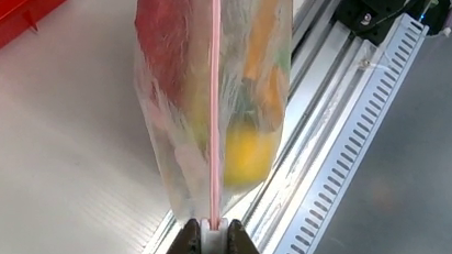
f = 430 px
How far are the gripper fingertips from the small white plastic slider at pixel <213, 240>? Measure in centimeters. Approximately 1.2 centimetres
